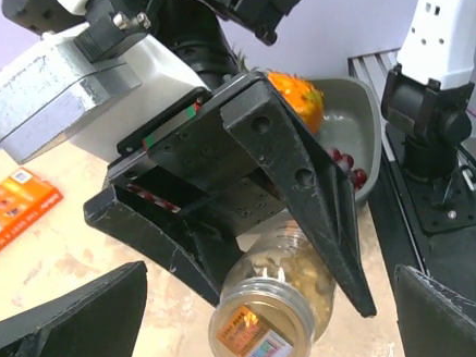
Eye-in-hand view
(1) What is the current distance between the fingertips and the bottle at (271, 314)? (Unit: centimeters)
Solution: 1.7 centimeters
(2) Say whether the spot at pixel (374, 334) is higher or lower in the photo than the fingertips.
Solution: lower
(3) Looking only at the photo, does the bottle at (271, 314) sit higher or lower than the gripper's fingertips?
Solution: lower
